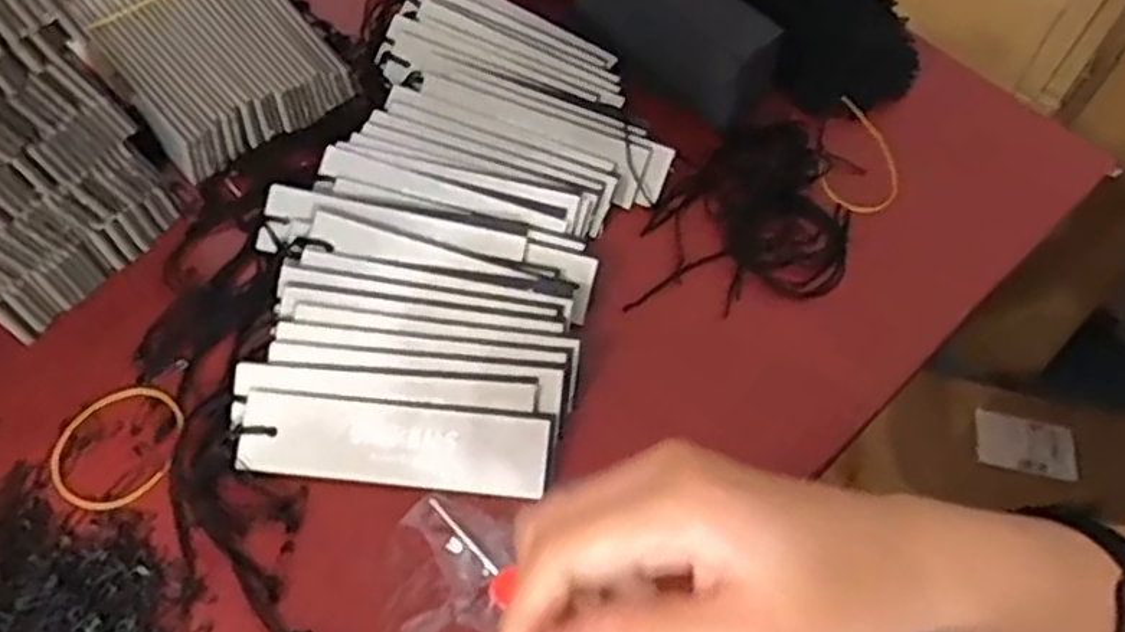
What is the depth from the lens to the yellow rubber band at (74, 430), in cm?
38.3
